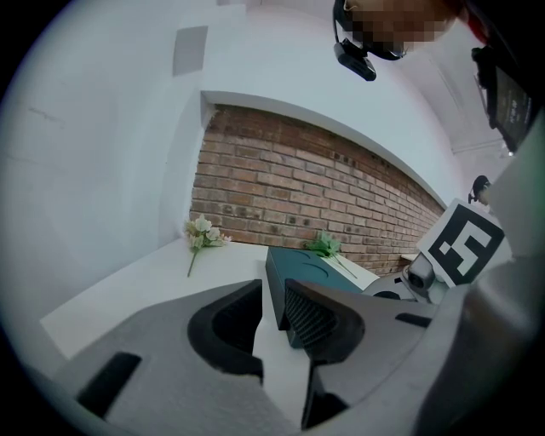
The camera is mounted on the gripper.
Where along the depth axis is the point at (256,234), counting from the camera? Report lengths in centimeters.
61.4 cm
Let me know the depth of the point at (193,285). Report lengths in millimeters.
231 mm
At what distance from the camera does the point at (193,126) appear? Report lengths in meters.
0.445 m
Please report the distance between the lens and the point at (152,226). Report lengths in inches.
12.9 in
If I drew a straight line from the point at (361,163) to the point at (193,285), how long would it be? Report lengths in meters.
1.008 m
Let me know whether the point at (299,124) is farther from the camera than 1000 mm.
no
